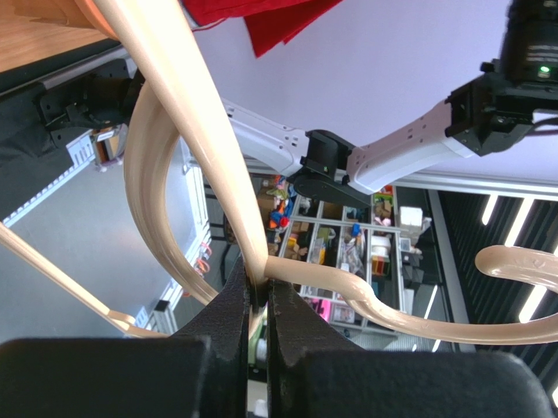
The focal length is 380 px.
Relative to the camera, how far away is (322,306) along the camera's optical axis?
14.620 feet

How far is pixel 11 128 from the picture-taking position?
0.411 metres

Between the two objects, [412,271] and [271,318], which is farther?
[412,271]

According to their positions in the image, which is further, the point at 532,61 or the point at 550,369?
the point at 550,369

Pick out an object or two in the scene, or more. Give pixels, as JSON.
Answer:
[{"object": "bare cream plastic hanger", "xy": [178, 104]}]

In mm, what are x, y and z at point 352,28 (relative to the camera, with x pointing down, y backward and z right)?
(-327, -686, 132)

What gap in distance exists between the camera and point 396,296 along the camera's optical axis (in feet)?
15.070

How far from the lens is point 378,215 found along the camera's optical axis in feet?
18.437

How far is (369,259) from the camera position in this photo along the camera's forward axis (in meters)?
5.041

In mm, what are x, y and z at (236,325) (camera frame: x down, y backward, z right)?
(25, -81, -9)

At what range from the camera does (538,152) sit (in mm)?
751

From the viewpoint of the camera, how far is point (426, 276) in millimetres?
4912

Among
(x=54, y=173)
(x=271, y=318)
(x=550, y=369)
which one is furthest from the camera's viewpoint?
(x=550, y=369)

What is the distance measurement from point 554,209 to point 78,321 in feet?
12.419

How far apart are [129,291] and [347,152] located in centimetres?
46.9

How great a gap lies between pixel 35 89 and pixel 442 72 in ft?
2.153

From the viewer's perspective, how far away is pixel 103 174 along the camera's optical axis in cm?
58.6

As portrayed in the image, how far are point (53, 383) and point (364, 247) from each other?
535.4 centimetres
